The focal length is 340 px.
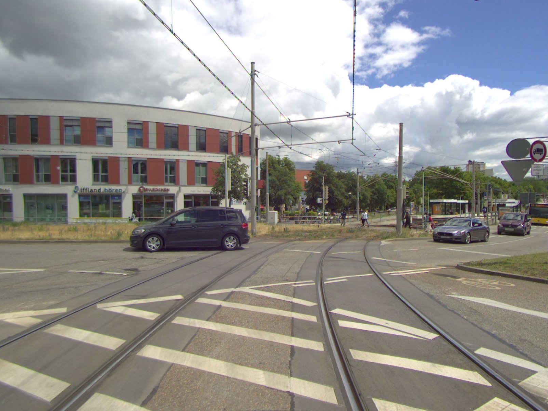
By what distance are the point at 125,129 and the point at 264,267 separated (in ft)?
112

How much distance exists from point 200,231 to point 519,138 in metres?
10.7

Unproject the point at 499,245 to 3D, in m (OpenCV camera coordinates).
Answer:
(12.13, 2.05, 18.27)

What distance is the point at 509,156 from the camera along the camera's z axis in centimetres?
1024

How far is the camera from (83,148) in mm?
35962

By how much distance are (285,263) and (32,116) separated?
122ft

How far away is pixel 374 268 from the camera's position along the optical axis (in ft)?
30.4

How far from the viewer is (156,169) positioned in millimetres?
38647

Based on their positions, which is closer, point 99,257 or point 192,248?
point 99,257

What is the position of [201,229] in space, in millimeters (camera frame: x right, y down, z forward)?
(-2694, 855, 12446)

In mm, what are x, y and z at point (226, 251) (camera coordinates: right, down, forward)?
(-1760, 1661, 12545)

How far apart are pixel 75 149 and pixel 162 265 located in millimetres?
32969

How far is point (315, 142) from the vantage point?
20.2m

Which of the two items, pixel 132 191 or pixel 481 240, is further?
pixel 132 191

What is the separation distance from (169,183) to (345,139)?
85.1 feet

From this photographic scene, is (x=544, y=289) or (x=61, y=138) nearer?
(x=544, y=289)

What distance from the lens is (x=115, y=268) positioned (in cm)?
873

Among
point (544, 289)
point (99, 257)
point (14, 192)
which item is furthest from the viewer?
point (14, 192)

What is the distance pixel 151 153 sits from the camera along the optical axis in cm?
3837

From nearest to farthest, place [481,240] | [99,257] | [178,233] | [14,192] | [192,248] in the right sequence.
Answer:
[99,257] < [178,233] < [192,248] < [481,240] < [14,192]

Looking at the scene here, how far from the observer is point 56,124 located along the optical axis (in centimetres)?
3539

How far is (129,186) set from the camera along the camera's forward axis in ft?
123

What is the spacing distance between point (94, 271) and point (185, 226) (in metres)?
4.34
